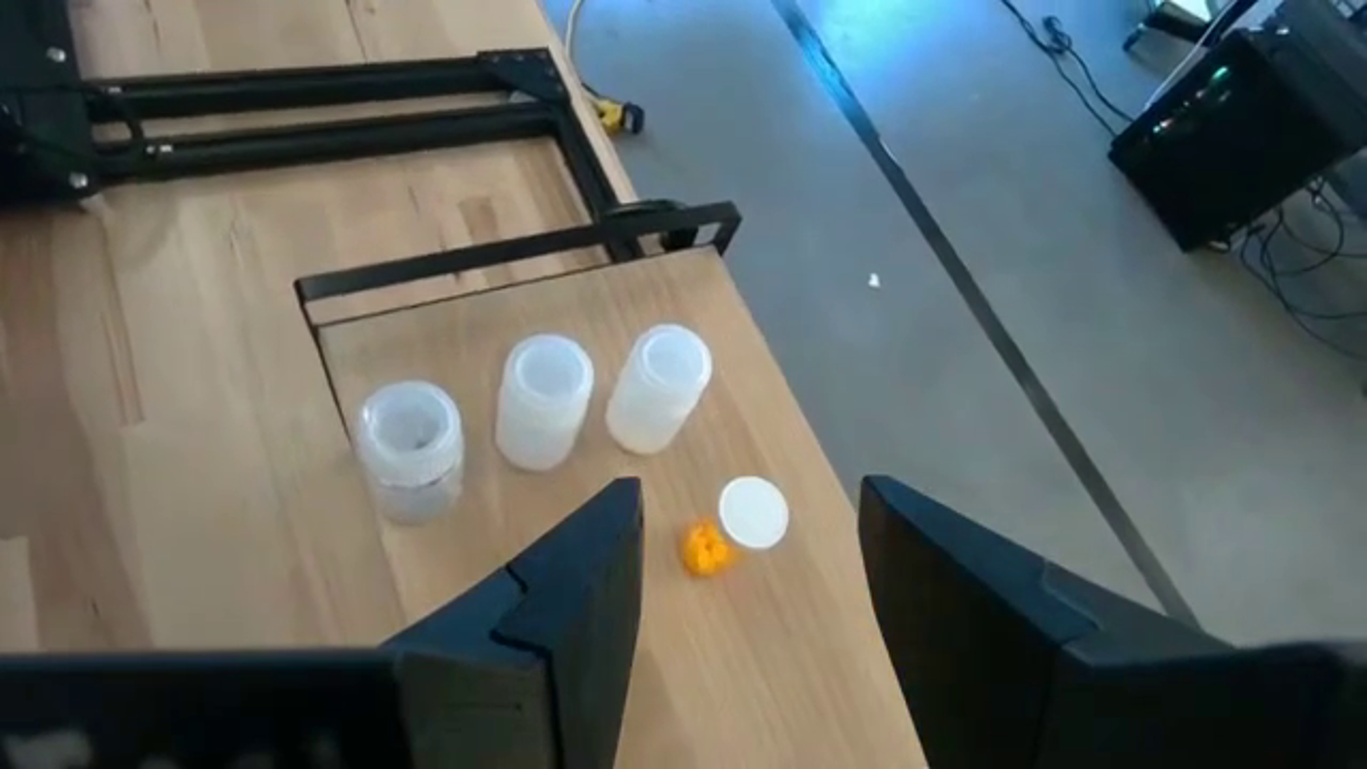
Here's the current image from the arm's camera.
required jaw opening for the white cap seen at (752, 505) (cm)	2.4
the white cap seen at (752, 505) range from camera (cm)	24.3
